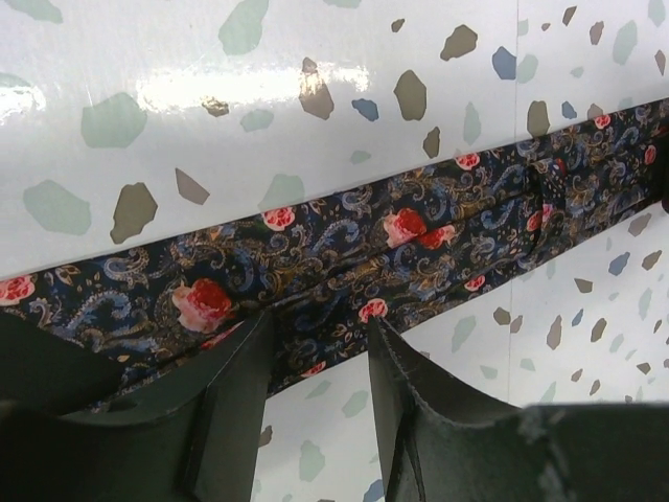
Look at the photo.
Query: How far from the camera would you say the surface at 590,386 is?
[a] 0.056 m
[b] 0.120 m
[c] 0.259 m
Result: c
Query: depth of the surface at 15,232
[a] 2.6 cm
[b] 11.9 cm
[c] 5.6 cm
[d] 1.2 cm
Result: b
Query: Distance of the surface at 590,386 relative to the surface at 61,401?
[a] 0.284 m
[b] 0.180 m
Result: a
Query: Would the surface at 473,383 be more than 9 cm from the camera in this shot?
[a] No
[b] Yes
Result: b
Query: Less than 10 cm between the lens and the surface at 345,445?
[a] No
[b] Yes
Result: a
